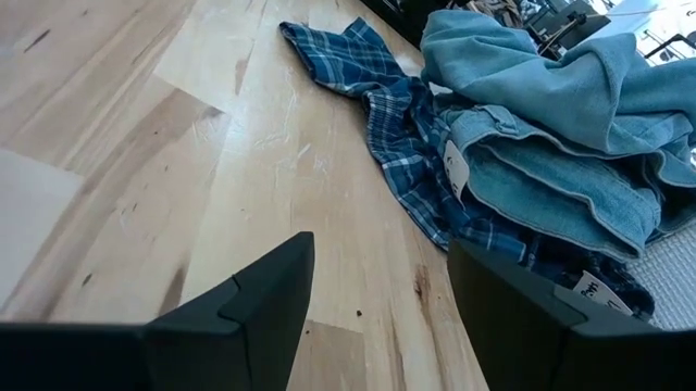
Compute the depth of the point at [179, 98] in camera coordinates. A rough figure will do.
7 inches

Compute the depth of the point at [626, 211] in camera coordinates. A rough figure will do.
9 inches

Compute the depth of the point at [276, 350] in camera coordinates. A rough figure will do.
3 inches

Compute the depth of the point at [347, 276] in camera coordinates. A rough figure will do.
7 inches

